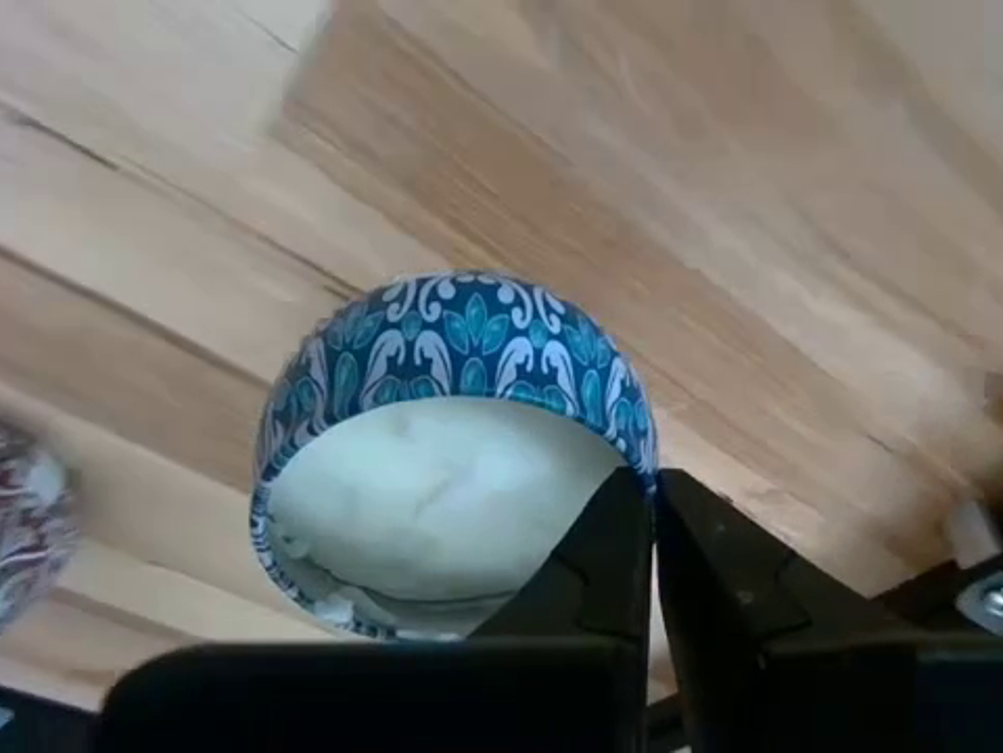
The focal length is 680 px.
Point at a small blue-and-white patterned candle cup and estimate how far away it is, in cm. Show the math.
Pixel: (454, 417)
Opposite edges: (269, 572), (597, 327)
Span in the image = √((597 - 269)² + (572 - 327)²) = 409 px
Physical span ≈ 6.2 cm
Depth = focal length · physical span / span in the image = 680 · 6.2 / 409 = 10.3 cm
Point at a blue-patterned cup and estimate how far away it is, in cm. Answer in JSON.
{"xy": [460, 333], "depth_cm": 9.2}
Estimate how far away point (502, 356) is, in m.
0.092
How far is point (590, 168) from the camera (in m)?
0.133
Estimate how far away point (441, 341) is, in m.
0.091
